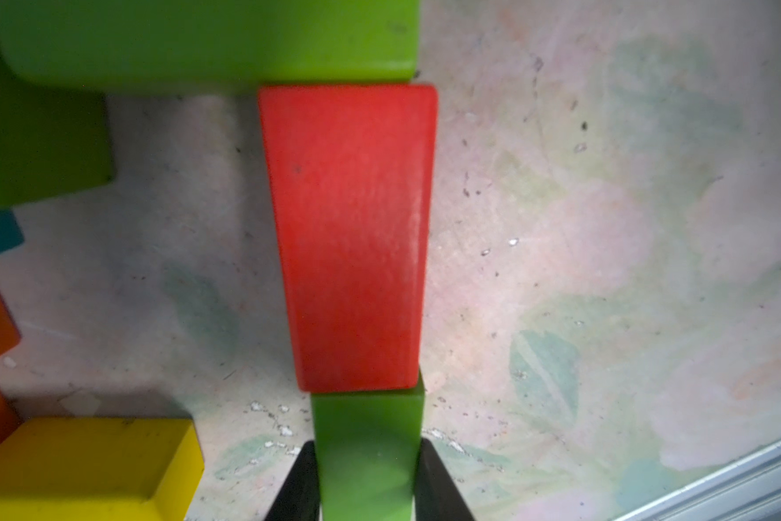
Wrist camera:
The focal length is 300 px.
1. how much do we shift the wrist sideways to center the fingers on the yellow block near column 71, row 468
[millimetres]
Should be 93 mm to the left.
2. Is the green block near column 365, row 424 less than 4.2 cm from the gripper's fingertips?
yes
